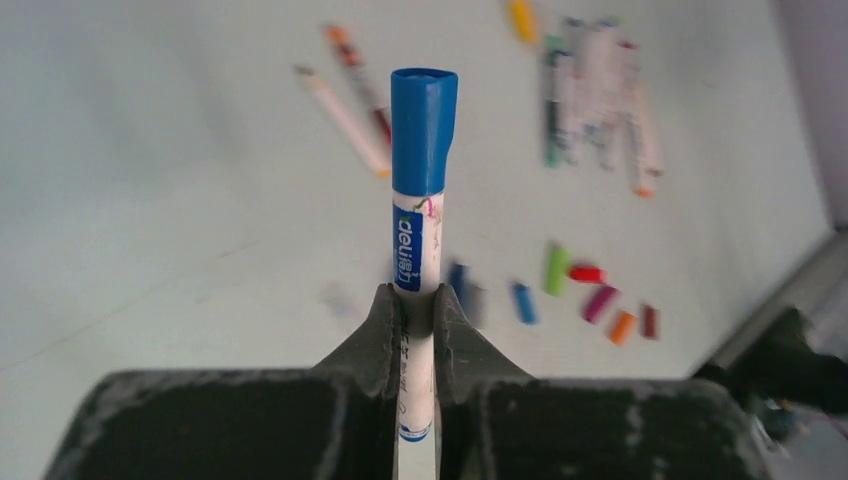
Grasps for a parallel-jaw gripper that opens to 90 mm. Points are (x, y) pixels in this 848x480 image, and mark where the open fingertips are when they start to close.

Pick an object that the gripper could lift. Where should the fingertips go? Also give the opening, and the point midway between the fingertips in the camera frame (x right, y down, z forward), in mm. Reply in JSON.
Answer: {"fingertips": [[582, 257], [582, 292]], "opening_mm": 32, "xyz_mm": [139, 30, 385]}

